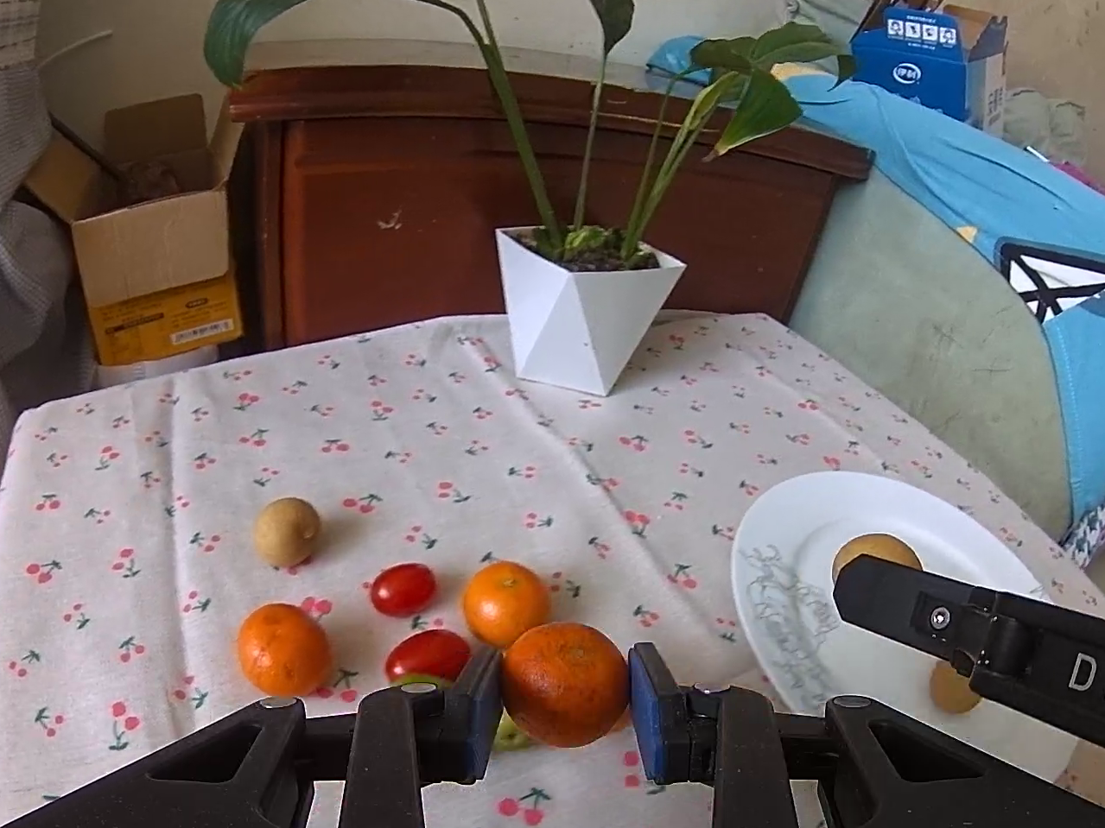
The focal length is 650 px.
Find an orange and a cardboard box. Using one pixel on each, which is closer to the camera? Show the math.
Orange: pixel (562, 673), depth ≈ 13.5 cm
Cardboard box: pixel (941, 58), depth ≈ 45.1 cm
Comparison: 13.5 < 45.1
Closer to the camera: orange
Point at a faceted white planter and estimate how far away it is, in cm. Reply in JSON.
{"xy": [576, 323], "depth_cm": 34.6}
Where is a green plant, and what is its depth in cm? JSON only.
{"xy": [235, 19], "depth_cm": 17.3}
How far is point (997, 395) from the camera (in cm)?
41.5
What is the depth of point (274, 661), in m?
0.186
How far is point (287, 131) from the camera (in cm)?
28.3
